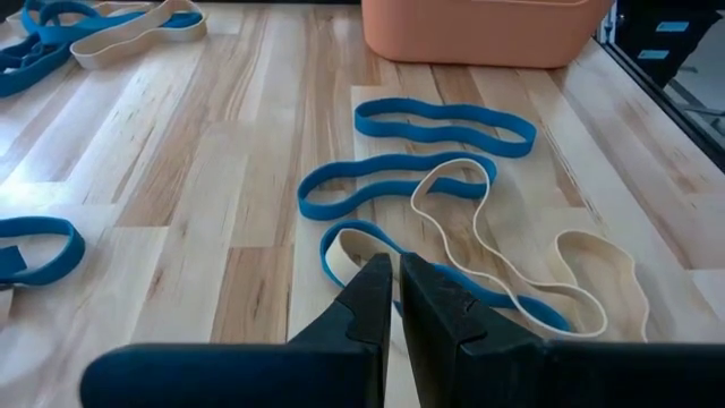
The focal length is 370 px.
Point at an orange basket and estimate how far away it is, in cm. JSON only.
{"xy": [510, 33], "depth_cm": 36.2}
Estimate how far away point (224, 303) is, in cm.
21.9
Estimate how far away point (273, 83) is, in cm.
37.3
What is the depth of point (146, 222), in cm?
25.5
